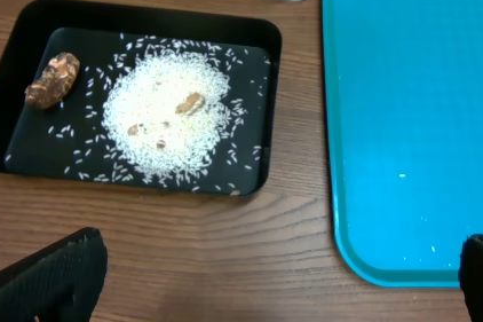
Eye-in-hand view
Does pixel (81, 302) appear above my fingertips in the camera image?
No.
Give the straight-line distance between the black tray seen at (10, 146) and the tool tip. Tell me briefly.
Around 14.8 inches to the black tray.
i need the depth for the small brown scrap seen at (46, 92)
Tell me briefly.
The depth is 14.0 inches.
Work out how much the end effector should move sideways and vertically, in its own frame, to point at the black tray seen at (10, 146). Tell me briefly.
Shift 10.5 inches left and 4.4 inches down.
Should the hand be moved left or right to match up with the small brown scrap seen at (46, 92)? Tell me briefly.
Left for the small brown scrap seen at (46, 92).
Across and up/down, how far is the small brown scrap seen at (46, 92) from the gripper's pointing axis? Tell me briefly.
Go 9.1 inches left and 2.5 inches down.
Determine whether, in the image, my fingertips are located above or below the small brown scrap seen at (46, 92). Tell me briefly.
The fingertips appear below the small brown scrap seen at (46, 92) in the image.
